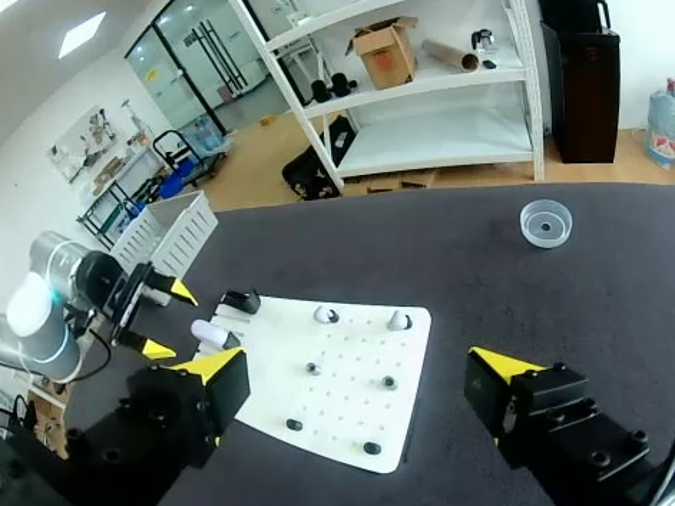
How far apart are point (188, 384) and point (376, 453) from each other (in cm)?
20.6

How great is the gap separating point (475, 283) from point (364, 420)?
6.71 inches

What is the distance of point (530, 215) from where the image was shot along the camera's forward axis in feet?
0.959

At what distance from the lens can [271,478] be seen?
234mm

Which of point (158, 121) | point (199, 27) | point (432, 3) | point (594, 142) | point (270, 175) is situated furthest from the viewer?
point (158, 121)

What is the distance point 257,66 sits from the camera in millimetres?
3115

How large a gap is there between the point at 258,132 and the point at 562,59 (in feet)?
11.127

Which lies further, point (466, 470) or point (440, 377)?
point (440, 377)

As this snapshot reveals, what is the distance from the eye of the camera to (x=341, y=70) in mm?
1597

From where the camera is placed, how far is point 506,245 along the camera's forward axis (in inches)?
11.42

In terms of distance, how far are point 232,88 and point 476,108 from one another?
3.190 meters

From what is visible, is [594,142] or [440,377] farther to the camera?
[594,142]

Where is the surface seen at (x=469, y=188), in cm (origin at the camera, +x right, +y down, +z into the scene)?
(17.2, -8.5, 36.7)

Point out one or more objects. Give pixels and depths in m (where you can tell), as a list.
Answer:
- small clear dish (545, 218)
- board (343, 416): 0.247 m

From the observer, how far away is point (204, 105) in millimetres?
3579

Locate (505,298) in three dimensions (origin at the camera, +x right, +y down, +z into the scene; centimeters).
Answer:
(15.8, 4.5, 25.5)

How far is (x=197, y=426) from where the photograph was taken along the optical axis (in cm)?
6.5

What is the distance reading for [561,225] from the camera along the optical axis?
0.266m
